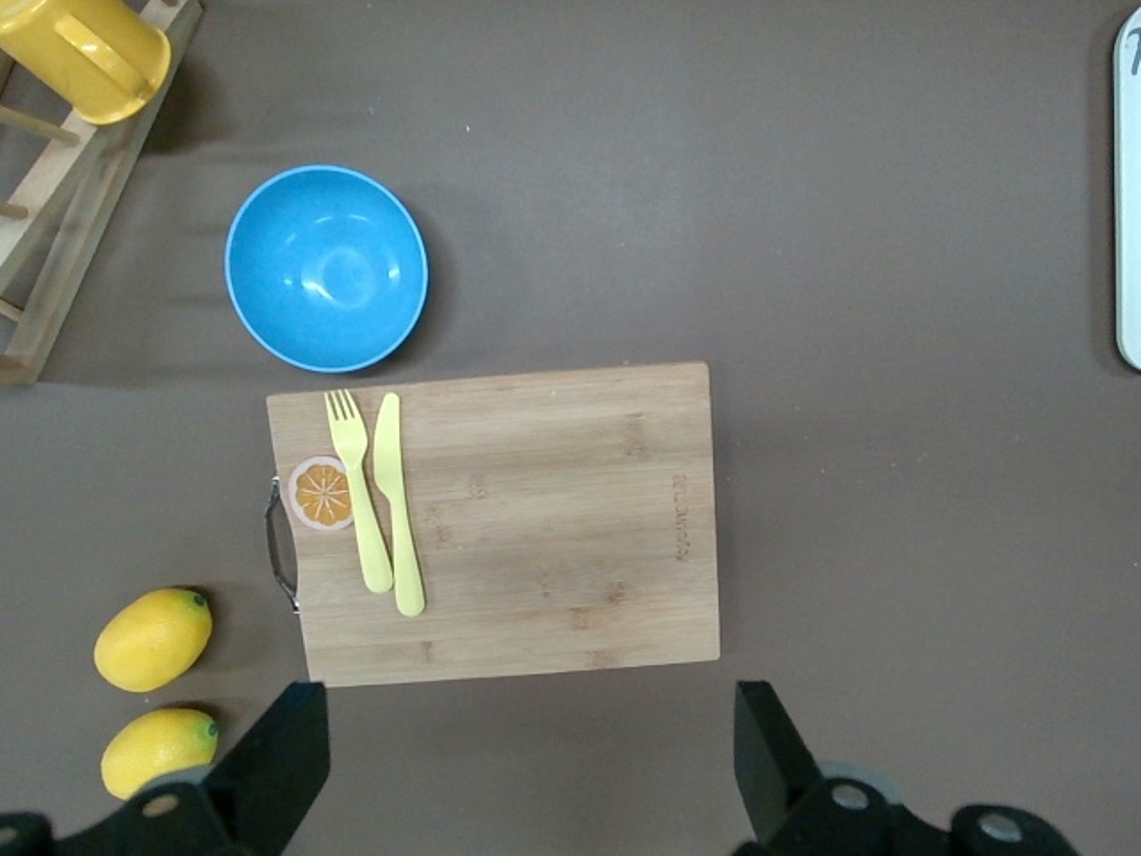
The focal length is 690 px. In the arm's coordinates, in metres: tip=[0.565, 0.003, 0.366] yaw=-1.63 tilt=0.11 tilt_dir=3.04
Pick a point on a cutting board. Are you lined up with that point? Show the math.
Cutting board: at (560, 485)
Where the gripper would land: (564, 423)
Offset right in the image ≈ -0.004 m
Offset up in the image ≈ -0.047 m
Image right, in the arm's axes = (cos(yaw), sin(yaw)) = (cos(-1.63), sin(-1.63)) = (-0.059, -0.998)
Image up, in the arm's axes = (-sin(yaw), cos(yaw)) = (0.998, -0.059)
Move = offset right · image right + offset up · image up = -0.004 · (-0.059, -0.998) + (-0.047) · (0.998, -0.059) = (-0.047, 0.007) m
Target = tip + move = (0.565, 0.003) + (-0.047, 0.007) = (0.518, 0.010) m
Length of the move = √((-0.047)² + 0.007²) = 0.048 m
Lined up (within 0.02 m)? 0.048 ≥ 0.02, so no
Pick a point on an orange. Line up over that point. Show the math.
Orange: at (318, 482)
Where the gripper would land: (564, 423)
Offset right in the image ≈ -0.187 m
Offset up in the image ≈ -0.040 m
Image right, in the arm's axes = (cos(yaw), sin(yaw)) = (cos(-1.63), sin(-1.63)) = (-0.059, -0.998)
Image up, in the arm's axes = (-sin(yaw), cos(yaw)) = (0.998, -0.059)
Move = offset right · image right + offset up · image up = -0.187 · (-0.059, -0.998) + (-0.040) · (0.998, -0.059) = (-0.029, 0.189) m
Target = tip + move = (0.565, 0.003) + (-0.029, 0.189) = (0.536, 0.192) m
Length of the move = √((-0.029)² + 0.189²) = 0.191 m
Lined up to begin with (within 0.02 m)? 0.191 ≥ 0.02, so no
